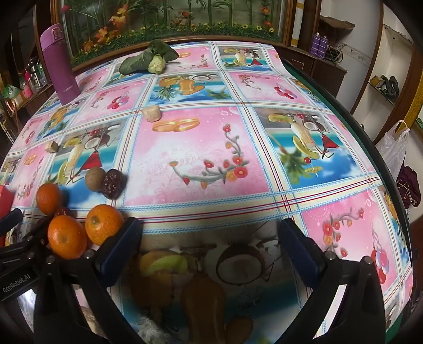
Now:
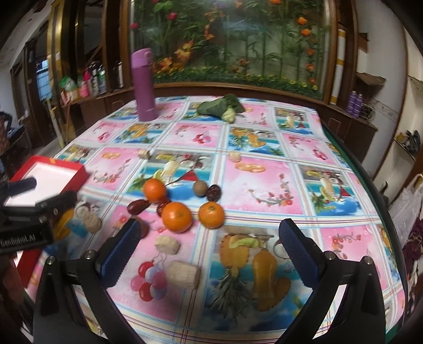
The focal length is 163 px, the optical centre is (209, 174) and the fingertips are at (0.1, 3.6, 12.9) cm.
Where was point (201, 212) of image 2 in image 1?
[86, 226]
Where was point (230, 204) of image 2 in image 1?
[139, 195]
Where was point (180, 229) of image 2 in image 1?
[73, 255]
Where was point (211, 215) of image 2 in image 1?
[98, 232]
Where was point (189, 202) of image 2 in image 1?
[88, 205]
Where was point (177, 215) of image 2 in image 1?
[60, 239]
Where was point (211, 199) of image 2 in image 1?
[108, 196]
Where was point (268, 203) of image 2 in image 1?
[203, 182]
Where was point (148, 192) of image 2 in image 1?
[40, 204]
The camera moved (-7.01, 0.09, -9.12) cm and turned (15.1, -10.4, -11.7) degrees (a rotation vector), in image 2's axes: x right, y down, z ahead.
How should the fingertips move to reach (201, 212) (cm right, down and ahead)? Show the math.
Same point in image 1: (86, 226)
Lens distortion: too large to triangulate
Depth ≈ 18.3 cm
Right of the camera = (x - centre x) * depth / focal length = (201 - 209) * 18.3 / 163 = -0.9 cm
Down from the camera = (y - centre y) * depth / focal length = (212 - 174) * 18.3 / 163 = 4.3 cm
From the fingertips = (right, down, depth) - fingertips = (-0.9, 4.3, 18.3) - (0.1, 3.6, 12.9) = (-1.0, 0.7, 5.4) cm
Between the fingers? no
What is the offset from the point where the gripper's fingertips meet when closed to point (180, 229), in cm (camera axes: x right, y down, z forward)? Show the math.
Same point in image 1: (73, 255)
Lens distortion: too large to triangulate
Depth ≈ 17.1 cm
Right of the camera ≈ -3.2 cm
Down from the camera ≈ 6.0 cm
From the fingertips = (right, down, depth) - fingertips = (-3.2, 6.0, 17.1) - (0.1, 3.6, 12.9) = (-3.3, 2.4, 4.2) cm
Between the fingers? no
